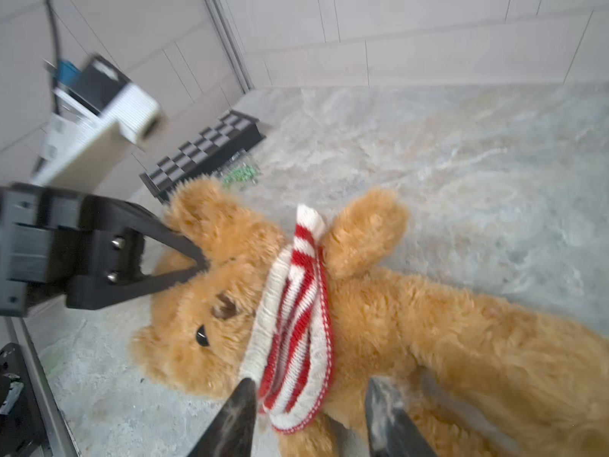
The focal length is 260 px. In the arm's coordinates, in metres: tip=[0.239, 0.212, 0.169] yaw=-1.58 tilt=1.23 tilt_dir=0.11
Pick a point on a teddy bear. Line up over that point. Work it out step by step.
Teddy bear: at (429, 326)
Spot straight below the gripper: (361, 448)
Error right in the picture ≈ 0.061 m
Error up in the picture ≈ 0.045 m
Picture right, in the arm's axes = (cos(yaw), sin(yaw)) = (cos(-1.58), sin(-1.58)) = (-0.009, -1.000)
Picture up, in the arm's axes = (-sin(yaw), cos(yaw)) = (1.000, -0.009)
Move = error right · picture right + error up · picture up = 0.061 · (-0.009, -1.000) + 0.045 · (1.000, -0.009) = (0.044, -0.061) m
Goal = tip + move = (0.239, 0.212) + (0.044, -0.061) = (0.283, 0.151) m
Distance to move = √(0.044² + (-0.061)²) = 0.075 m
Already lined up (within 0.02 m)? 0.075 ≥ 0.02, so no
